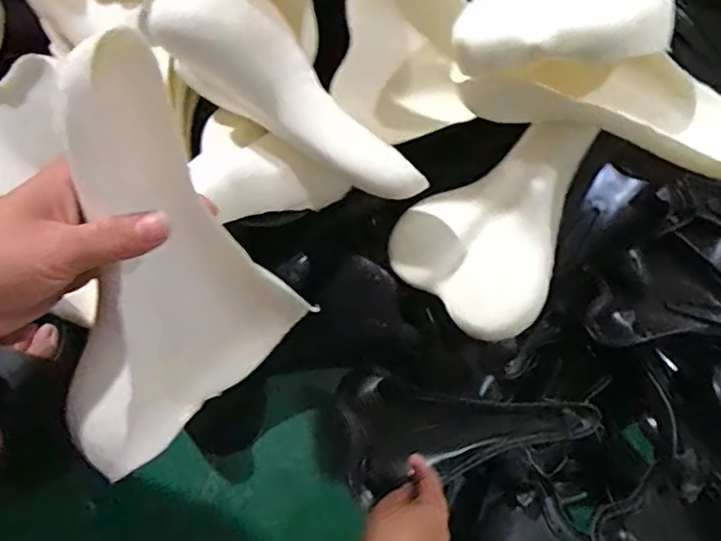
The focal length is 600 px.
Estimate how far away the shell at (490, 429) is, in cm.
60.2
